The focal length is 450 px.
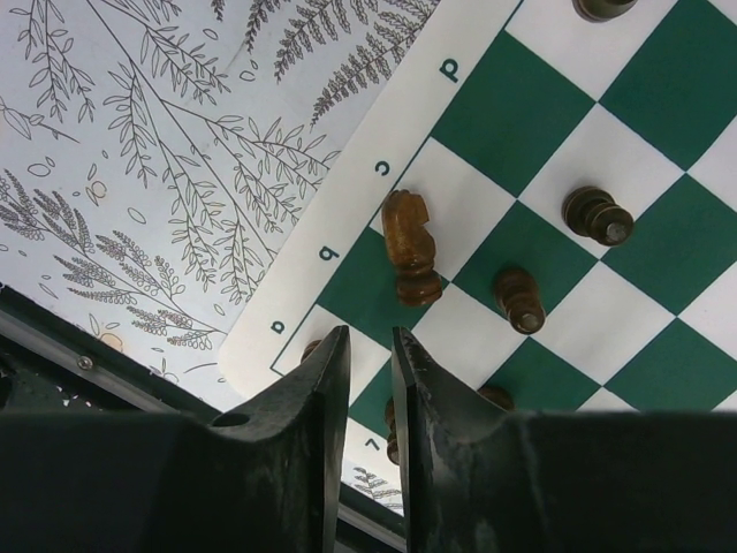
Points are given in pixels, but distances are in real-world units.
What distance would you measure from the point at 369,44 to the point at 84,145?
10.9 cm

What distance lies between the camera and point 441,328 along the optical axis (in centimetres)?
17.3

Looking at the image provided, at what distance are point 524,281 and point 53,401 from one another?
0.21 meters

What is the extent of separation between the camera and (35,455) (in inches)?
1.27

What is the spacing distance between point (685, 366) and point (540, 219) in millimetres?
82

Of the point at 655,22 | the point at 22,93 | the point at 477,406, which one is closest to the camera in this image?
the point at 477,406

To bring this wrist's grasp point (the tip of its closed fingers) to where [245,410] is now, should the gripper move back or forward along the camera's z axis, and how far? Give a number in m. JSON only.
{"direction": "back", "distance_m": 0.068}

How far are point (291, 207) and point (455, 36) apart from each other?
0.08 m

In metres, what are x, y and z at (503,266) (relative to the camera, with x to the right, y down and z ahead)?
(0.047, -0.005, 0.161)

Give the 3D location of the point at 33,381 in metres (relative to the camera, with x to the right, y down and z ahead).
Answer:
(-0.155, 0.046, 0.204)

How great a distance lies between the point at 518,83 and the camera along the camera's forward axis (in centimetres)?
13.9

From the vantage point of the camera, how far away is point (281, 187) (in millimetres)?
160

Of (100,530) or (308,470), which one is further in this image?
(308,470)

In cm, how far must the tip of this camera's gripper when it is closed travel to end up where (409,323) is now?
2.9

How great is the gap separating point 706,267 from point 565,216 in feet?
0.17

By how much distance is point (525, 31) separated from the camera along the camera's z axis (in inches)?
5.28

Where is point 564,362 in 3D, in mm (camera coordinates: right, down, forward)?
(74, 31, 172)

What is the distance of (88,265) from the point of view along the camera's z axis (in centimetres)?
18.0

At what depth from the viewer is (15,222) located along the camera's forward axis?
0.18 meters

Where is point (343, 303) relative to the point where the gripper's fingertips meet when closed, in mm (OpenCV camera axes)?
(-9, -11, 24)

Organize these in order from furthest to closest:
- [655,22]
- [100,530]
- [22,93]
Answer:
1. [22,93]
2. [655,22]
3. [100,530]

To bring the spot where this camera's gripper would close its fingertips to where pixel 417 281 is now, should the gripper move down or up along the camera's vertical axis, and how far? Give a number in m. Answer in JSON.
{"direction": "up", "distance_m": 0.019}

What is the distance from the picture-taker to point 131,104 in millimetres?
155

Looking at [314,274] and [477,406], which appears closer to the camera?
[477,406]

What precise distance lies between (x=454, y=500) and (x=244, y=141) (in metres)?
0.14

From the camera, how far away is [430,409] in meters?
0.08

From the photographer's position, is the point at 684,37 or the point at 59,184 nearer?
the point at 684,37
